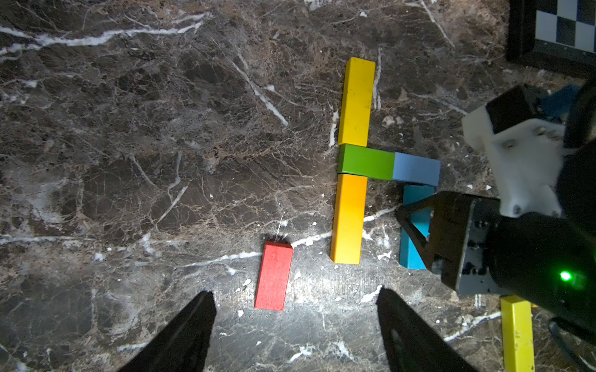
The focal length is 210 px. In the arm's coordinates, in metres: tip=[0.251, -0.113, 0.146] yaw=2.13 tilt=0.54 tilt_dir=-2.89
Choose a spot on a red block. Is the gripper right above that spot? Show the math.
Red block: pixel (278, 253)
Where the gripper would land: (271, 236)
Offset right in the picture ≈ 0.005 m
Offset up in the picture ≈ -0.014 m
Picture right, in the arm's axes = (cos(yaw), sin(yaw)) = (cos(2.13), sin(2.13)) = (-0.531, 0.848)
Picture up, in the arm's axes = (-sin(yaw), cos(yaw)) = (-0.848, -0.531)
Move = offset right · picture right + offset up · picture up = 0.005 · (-0.531, 0.848) + (-0.014) · (-0.848, -0.531) = (0.009, 0.012) m
Goal = tip + move = (0.251, -0.113) + (0.009, 0.012) = (0.260, -0.101) m
Distance to move = √(0.009² + 0.012²) = 0.015 m
Lined up (within 0.02 m)? 0.015 < 0.02, so yes
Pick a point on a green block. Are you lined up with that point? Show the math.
Green block: pixel (361, 160)
Where the gripper would land: (271, 236)
Offset right in the picture ≈ 0.097 m
Offset up in the picture ≈ 0.076 m
Picture right, in the arm's axes = (cos(yaw), sin(yaw)) = (cos(2.13), sin(2.13)) = (-0.531, 0.848)
Picture up, in the arm's axes = (-sin(yaw), cos(yaw)) = (-0.848, -0.531)
Move = offset right · picture right + offset up · picture up = 0.097 · (-0.531, 0.848) + 0.076 · (-0.848, -0.531) = (-0.116, 0.042) m
Goal = tip + move = (0.251, -0.113) + (-0.116, 0.042) = (0.135, -0.071) m
Distance to move = √((-0.116)² + 0.042²) = 0.123 m
Lined up (within 0.02 m)? 0.123 ≥ 0.02, so no
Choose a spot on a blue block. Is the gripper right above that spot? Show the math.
Blue block: pixel (414, 169)
Where the gripper would land: (271, 236)
Offset right in the picture ≈ 0.163 m
Offset up in the picture ≈ 0.068 m
Picture right, in the arm's axes = (cos(yaw), sin(yaw)) = (cos(2.13), sin(2.13)) = (-0.531, 0.848)
Picture up, in the arm's axes = (-sin(yaw), cos(yaw)) = (-0.848, -0.531)
Move = offset right · picture right + offset up · picture up = 0.163 · (-0.531, 0.848) + 0.068 · (-0.848, -0.531) = (-0.144, 0.102) m
Goal = tip + move = (0.251, -0.113) + (-0.144, 0.102) = (0.107, -0.011) m
Distance to move = √((-0.144)² + 0.102²) = 0.176 m
Lined up (within 0.02 m)? 0.176 ≥ 0.02, so no
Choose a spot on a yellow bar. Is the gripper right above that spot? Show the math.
Yellow bar: pixel (350, 198)
Where the gripper would land: (271, 236)
Offset right in the picture ≈ 0.085 m
Offset up in the picture ≈ 0.038 m
Picture right, in the arm's axes = (cos(yaw), sin(yaw)) = (cos(2.13), sin(2.13)) = (-0.531, 0.848)
Picture up, in the arm's axes = (-sin(yaw), cos(yaw)) = (-0.848, -0.531)
Move = offset right · picture right + offset up · picture up = 0.085 · (-0.531, 0.848) + 0.038 · (-0.848, -0.531) = (-0.077, 0.052) m
Goal = tip + move = (0.251, -0.113) + (-0.077, 0.052) = (0.174, -0.061) m
Distance to move = √((-0.077)² + 0.052²) = 0.093 m
Lined up (within 0.02 m)? 0.093 ≥ 0.02, so no
